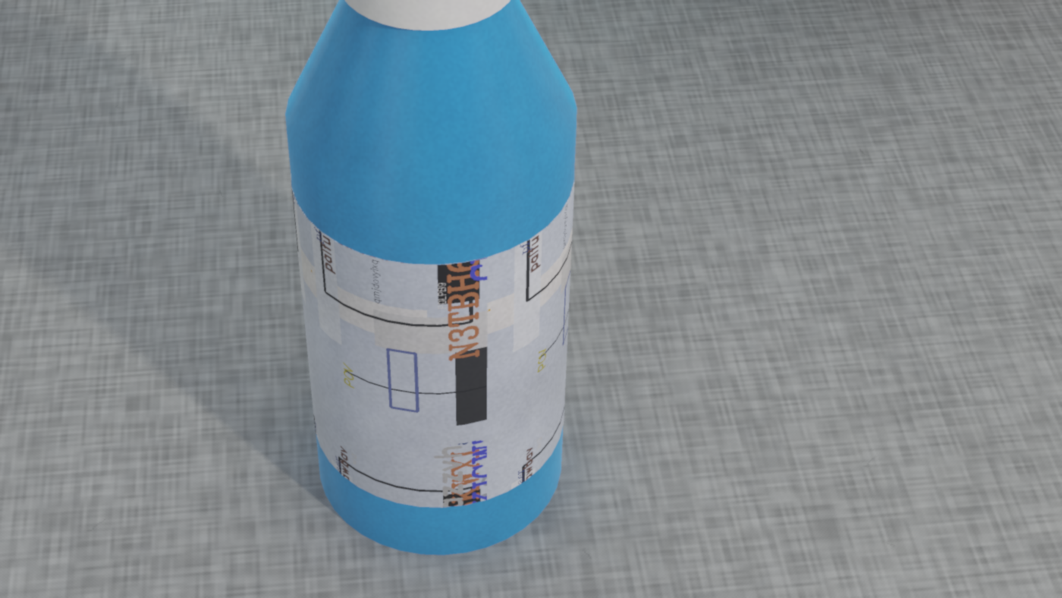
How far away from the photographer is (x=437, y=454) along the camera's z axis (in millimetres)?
340

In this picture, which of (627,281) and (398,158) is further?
(627,281)

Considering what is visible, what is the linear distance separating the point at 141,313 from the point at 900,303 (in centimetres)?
17.5

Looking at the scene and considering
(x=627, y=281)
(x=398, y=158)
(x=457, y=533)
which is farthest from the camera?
(x=627, y=281)

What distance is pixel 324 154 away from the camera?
0.301 meters

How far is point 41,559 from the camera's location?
358mm

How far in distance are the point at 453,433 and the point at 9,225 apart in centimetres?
15.1

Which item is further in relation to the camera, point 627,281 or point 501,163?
point 627,281

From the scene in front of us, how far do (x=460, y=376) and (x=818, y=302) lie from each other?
4.77 inches

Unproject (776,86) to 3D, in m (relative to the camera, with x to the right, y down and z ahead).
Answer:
(0.065, -0.056, 0.476)

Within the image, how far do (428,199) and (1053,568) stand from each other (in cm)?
15.5

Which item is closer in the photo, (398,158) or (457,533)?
(398,158)

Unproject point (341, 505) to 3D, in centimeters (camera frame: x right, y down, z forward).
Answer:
(-3.8, 4.2, 36.4)

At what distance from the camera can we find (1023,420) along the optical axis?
39.0cm

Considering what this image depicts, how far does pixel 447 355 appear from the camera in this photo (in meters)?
0.321

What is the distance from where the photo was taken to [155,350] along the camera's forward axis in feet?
1.316

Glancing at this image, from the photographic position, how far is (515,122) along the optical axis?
298 mm

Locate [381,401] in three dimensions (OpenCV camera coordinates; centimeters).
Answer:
(-2.8, 1.9, 33.2)

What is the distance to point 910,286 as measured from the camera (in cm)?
42.0

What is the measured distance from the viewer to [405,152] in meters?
0.294

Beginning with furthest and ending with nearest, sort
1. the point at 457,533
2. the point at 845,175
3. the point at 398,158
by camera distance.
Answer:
the point at 845,175, the point at 457,533, the point at 398,158

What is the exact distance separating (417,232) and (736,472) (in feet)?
0.360

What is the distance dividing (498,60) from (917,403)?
0.148 m
